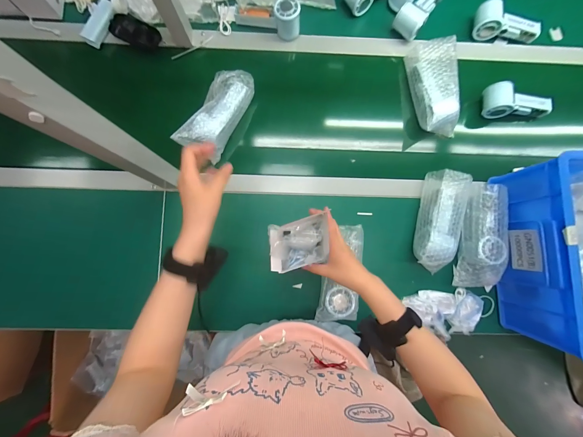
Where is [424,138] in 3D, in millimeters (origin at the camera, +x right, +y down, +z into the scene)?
(324, -197, 604)

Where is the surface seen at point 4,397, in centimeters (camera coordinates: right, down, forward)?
(-112.3, 70.3, 96.7)

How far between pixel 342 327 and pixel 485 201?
15.26 inches

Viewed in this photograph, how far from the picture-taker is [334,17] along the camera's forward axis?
608 millimetres

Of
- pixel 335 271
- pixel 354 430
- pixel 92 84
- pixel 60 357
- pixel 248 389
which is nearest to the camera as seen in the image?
pixel 354 430

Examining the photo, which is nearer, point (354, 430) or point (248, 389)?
point (354, 430)

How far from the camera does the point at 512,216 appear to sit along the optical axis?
0.50 metres

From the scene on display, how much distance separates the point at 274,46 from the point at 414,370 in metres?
0.75

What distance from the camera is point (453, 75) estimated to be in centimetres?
52.4

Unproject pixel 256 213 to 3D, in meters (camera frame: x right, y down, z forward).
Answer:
(-0.077, -0.012, 0.542)

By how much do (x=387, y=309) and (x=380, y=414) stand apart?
0.20 m

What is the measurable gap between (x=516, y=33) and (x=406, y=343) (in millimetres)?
752

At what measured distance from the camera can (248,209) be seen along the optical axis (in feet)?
1.75

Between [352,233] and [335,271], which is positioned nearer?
[335,271]

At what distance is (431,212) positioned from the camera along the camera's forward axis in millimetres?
509

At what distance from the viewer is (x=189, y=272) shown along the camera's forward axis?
33.6cm

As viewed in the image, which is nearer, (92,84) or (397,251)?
(397,251)

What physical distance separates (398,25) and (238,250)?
24.69 inches

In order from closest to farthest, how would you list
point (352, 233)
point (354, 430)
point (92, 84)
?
point (354, 430) → point (352, 233) → point (92, 84)

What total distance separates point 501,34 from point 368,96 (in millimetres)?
403

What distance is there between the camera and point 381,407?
200 millimetres

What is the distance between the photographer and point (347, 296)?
476 mm

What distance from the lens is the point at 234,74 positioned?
52.5 cm
